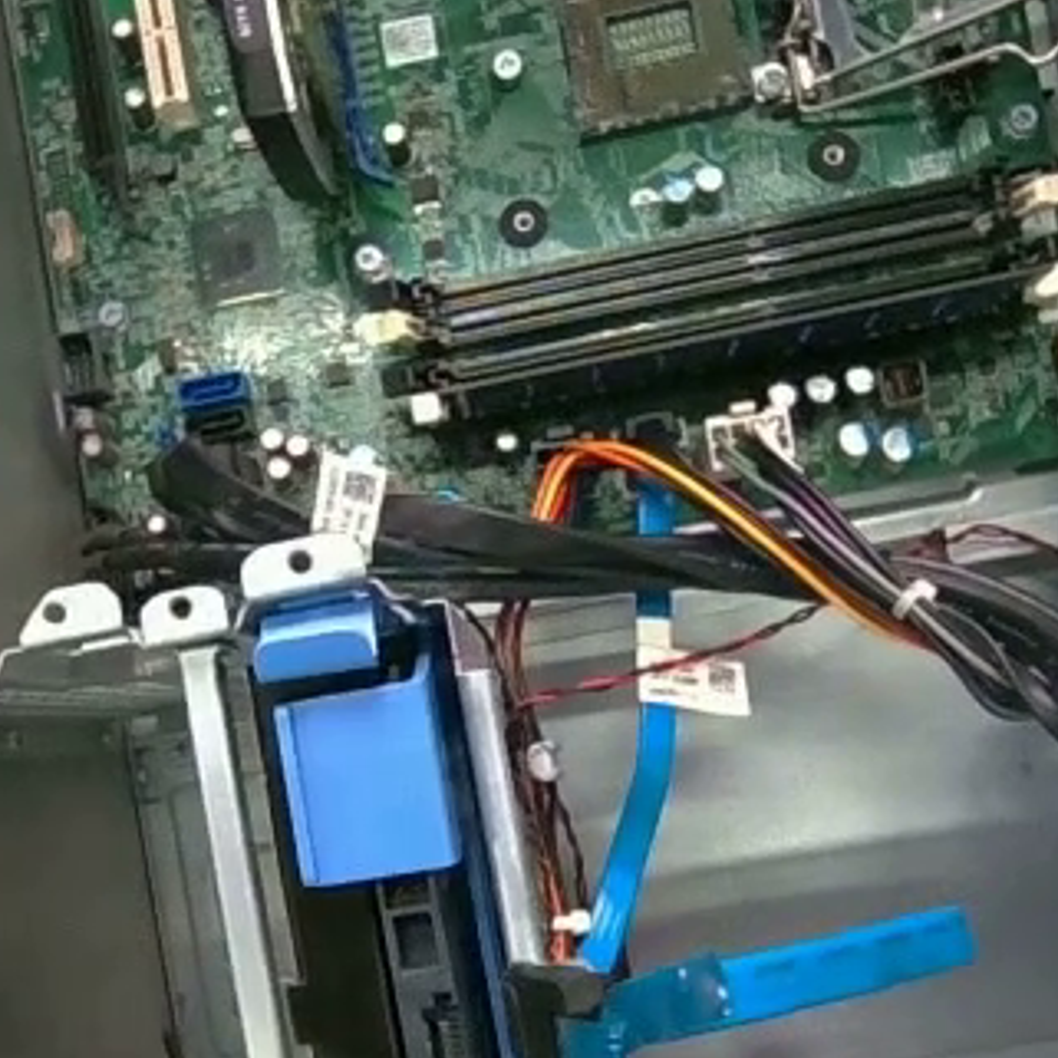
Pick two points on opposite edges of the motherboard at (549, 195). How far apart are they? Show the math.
Physical size: about 24.2 cm
Endpoints: (41, 220), (1055, 172)
Size in the image = sqrt((1055 - 41)^2 + (220 - 172)^2) = 1015 px
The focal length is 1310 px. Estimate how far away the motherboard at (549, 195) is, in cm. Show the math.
Distance from the camera = focal length * physical size / size in the image = 1310 * 24.2 / 1015 = 31.2 cm
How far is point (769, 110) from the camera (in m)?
0.311
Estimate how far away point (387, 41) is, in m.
0.322
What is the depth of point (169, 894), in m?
0.339
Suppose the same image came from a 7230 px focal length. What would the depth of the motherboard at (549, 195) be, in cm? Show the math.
Distance from the camera = focal length * physical size / size in the image = 7230 * 24.2 / 1015 = 172.4 cm
